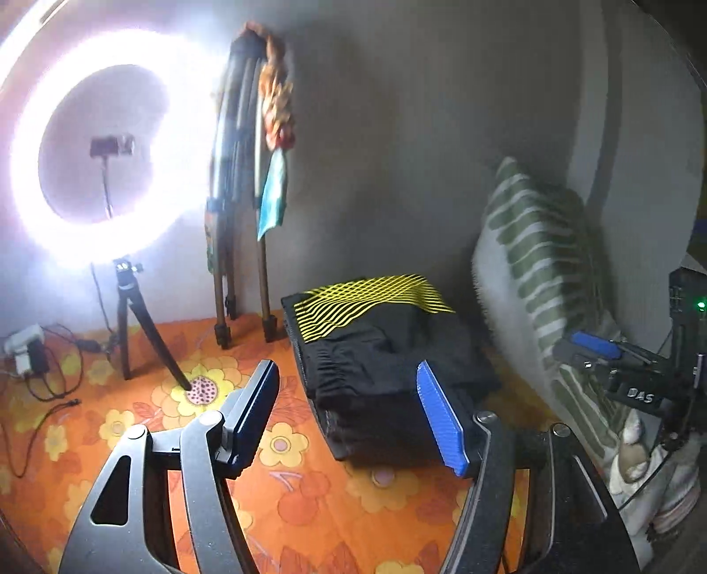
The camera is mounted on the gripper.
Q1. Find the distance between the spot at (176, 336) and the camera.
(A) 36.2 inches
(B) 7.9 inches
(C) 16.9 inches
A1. C

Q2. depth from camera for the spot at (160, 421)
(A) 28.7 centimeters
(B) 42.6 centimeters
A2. A

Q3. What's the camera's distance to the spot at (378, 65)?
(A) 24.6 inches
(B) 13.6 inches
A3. B

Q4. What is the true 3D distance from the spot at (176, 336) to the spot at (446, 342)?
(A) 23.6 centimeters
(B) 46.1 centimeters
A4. B

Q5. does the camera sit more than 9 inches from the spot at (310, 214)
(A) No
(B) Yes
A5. B

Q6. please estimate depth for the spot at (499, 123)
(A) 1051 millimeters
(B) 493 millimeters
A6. B

